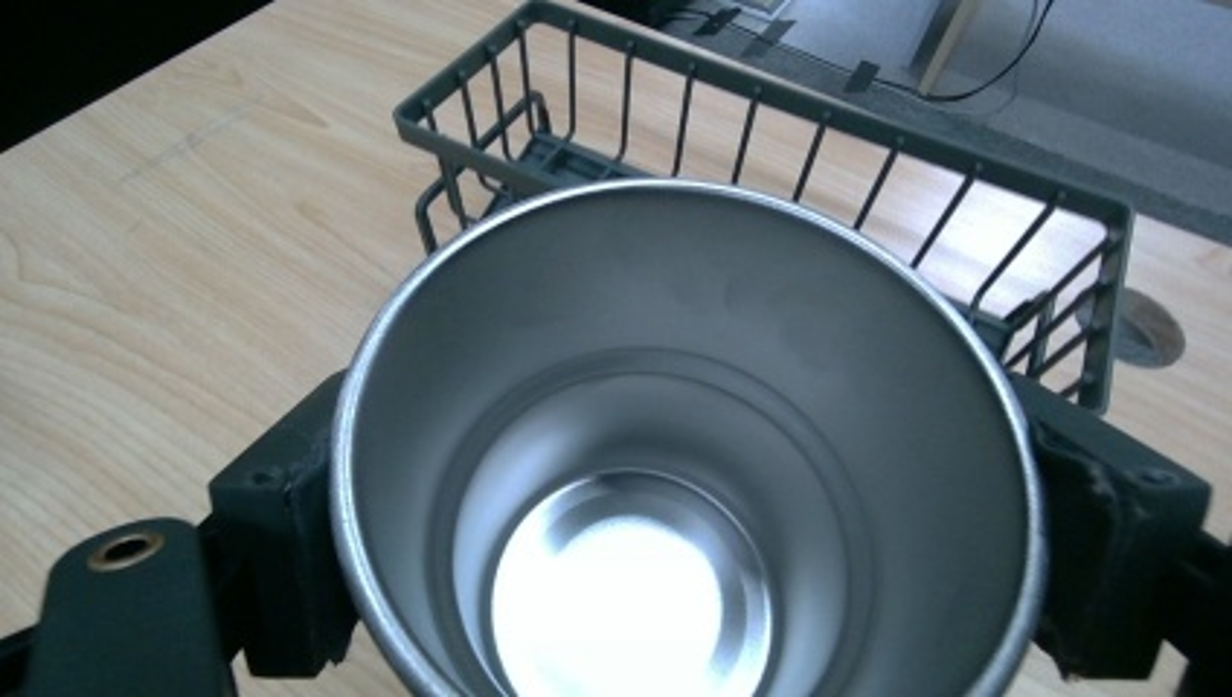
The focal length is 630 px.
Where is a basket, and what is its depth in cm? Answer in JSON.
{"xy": [995, 225], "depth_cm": 33.7}
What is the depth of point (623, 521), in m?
0.119
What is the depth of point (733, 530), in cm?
11.5
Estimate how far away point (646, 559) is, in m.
0.115
